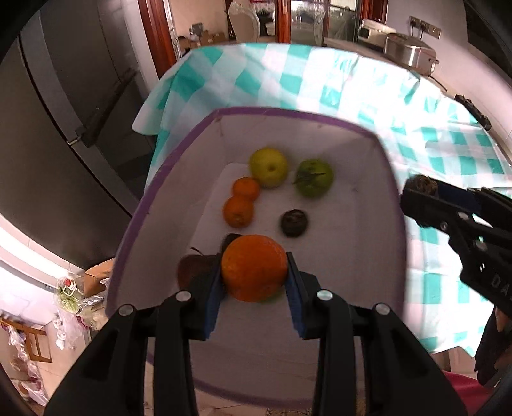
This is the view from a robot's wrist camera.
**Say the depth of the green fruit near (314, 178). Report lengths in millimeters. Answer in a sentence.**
The green fruit near (314, 178) appears at a camera distance of 266 millimeters.

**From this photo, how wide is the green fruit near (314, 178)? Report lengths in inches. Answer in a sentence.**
The breadth of the green fruit near (314, 178) is about 2.2 inches.

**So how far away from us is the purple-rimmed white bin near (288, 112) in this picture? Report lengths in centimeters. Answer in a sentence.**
The camera is separated from the purple-rimmed white bin near (288, 112) by 25.9 centimeters.

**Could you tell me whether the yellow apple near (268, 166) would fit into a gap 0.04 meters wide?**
no

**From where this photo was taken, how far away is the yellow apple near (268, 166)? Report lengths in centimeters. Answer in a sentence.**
The distance between the lens and the yellow apple near (268, 166) is 28.5 centimeters.

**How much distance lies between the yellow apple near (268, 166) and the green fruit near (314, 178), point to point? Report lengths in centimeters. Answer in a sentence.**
The direct distance between the yellow apple near (268, 166) and the green fruit near (314, 178) works out to 6.9 centimeters.

